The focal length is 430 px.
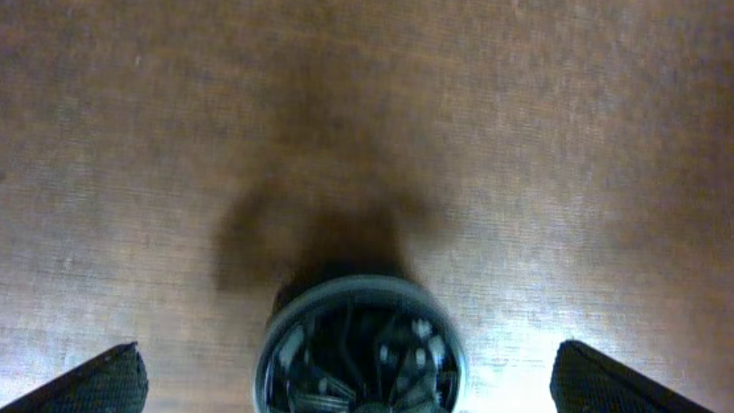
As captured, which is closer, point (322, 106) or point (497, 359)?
point (322, 106)

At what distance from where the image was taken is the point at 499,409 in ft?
0.45

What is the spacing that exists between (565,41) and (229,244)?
0.11 meters

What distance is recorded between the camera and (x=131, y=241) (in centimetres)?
11.5

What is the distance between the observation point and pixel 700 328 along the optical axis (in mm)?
140

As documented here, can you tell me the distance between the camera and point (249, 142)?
0.372ft

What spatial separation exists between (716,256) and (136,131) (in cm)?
17.3

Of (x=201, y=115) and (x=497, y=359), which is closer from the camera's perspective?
(x=201, y=115)

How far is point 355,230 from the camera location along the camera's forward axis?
0.397 ft

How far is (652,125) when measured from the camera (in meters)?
0.12

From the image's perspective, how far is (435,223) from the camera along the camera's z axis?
12.3 cm

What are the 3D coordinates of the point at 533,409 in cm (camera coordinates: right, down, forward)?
(5.4, 6.6, 13.9)

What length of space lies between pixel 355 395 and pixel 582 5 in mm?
116

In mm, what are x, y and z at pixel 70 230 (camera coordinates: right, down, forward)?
(-80, 7, 112)

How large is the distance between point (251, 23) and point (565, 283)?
11.5cm

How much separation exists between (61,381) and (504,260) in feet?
0.36

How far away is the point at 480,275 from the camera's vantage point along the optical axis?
0.13 metres

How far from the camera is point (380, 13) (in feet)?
0.36

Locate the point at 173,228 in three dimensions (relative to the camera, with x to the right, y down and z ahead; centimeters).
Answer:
(-5.3, 0.6, 11.5)
